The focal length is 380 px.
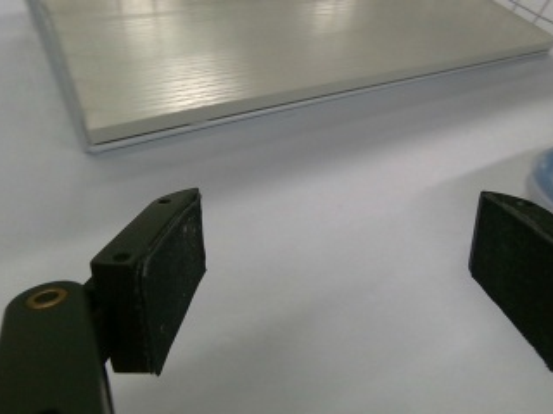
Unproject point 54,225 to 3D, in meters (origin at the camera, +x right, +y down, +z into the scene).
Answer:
(-0.092, 0.008, 0.162)

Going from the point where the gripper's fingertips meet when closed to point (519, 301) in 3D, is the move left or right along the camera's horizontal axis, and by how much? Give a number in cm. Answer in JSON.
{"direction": "right", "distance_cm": 3.7}

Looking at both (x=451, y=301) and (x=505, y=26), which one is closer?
(x=451, y=301)

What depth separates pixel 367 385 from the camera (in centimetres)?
13.5

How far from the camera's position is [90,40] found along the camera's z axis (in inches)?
8.84

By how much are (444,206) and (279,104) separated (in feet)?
0.364

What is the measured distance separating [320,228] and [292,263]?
0.078 ft

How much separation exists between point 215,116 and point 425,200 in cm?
12.2

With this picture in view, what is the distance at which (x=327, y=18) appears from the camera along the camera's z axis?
28.4 centimetres

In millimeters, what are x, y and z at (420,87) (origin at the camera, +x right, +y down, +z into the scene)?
(105, -87, 265)

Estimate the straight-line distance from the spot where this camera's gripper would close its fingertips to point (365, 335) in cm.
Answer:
5.8

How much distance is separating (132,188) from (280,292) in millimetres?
85

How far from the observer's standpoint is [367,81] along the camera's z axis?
0.242 m

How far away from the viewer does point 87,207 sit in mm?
169

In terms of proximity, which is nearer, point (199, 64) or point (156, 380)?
point (156, 380)

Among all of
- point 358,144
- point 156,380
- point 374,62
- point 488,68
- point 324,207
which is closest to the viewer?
point 156,380

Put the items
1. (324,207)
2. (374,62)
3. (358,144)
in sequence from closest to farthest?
1. (324,207)
2. (358,144)
3. (374,62)

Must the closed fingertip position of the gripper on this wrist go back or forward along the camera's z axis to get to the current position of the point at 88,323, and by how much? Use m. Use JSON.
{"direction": "back", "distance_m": 0.052}

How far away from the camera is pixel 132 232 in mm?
80

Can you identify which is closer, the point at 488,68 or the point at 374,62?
the point at 374,62

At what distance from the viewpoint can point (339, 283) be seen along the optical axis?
0.160m

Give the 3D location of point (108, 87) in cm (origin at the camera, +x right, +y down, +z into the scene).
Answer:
(-8.7, -6.2, 20.0)

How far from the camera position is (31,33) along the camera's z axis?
0.809ft

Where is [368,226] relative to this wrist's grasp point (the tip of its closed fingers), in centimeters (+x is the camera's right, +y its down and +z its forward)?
(2.8, 0.2, 6.8)

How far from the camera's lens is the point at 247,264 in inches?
6.33

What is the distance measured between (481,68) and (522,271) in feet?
0.899

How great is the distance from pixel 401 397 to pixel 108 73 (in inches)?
8.26
